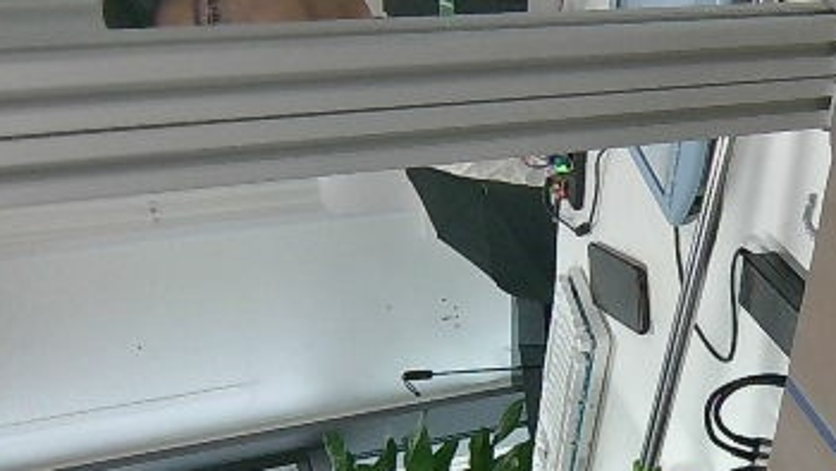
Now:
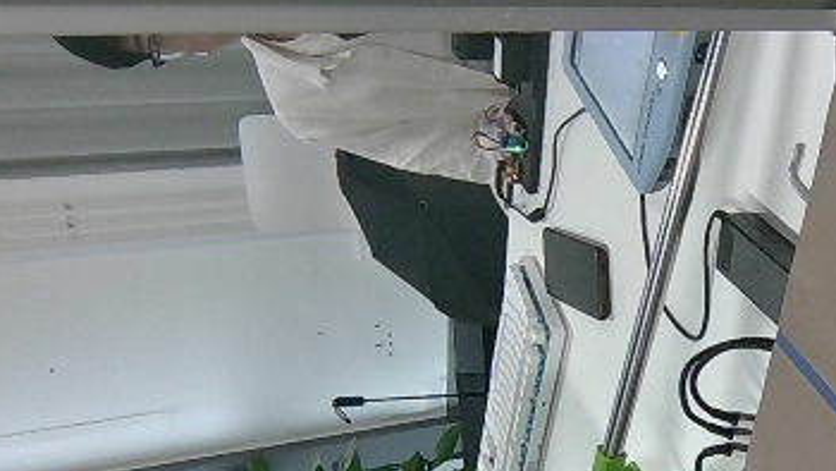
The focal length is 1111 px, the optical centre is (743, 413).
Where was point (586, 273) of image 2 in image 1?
[627, 290]
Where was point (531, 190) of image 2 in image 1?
[577, 206]
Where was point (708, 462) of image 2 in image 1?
out of view
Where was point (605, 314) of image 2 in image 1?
[645, 329]
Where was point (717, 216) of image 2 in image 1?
[741, 253]
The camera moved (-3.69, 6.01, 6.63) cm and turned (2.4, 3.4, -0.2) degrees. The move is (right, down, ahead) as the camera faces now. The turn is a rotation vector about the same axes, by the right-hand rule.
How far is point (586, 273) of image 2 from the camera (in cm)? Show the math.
In image 1: (627, 290)
Lens distortion: small
Without the rotation = (627, 290) rotated by (-2.4, -3.4, 0.2) degrees = (561, 336)
Shift in y = 336 - 273 = 63 px
Pixels from centre = 336 - 413 = -77 px
Depth = (focal length * move down - pixels from centre * move ahead) / shift = (1111 * 6.01 - (-77) * 6.63) / 63 = (6677.11 - (-510.51)) / 63 = 7187.62 / 63 = 114.1 cm
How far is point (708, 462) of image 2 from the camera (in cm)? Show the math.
In image 1: out of view, so can't triangulate
Estimated depth: about 94.6 cm
